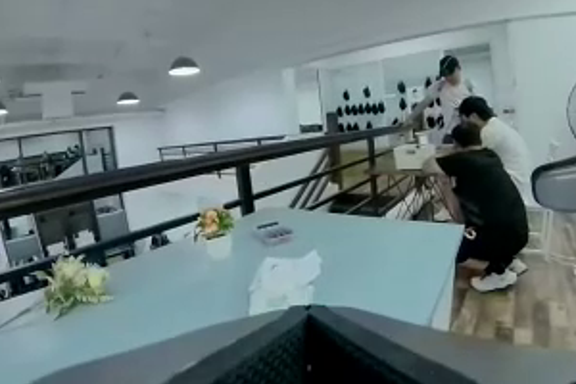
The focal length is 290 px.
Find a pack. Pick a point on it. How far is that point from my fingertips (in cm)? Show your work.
Where the fingertips would meet: at (323, 293), depth ≈ 11.0 cm
Pack: at (283, 283), depth ≈ 52.0 cm
Forward = object depth − fingertip depth = 52.0 − 11.0 = 41.0 cm
Right of the fingertips ≈ -4.5 cm
Down from the fingertips ≈ 17.8 cm
Total distance = √(forward² + right² + down²) = √(41.0² + (-4.5)² + 17.8²) = 44.9 cm
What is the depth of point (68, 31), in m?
3.72
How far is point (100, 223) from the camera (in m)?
6.00
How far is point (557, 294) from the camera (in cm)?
131.7
